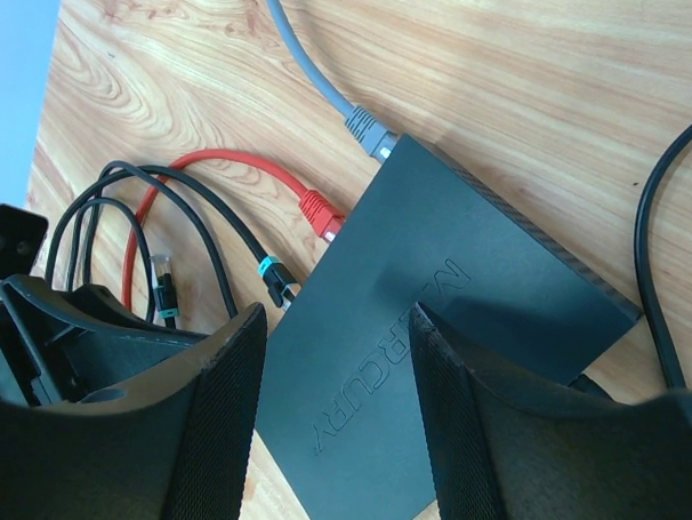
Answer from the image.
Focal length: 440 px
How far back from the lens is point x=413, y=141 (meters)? 0.162 m, roughly.
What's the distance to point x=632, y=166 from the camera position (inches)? Its depth is about 5.6 in.
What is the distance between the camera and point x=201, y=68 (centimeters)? Point x=201, y=68 sits about 28.1 cm away.
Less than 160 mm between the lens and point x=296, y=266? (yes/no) No.
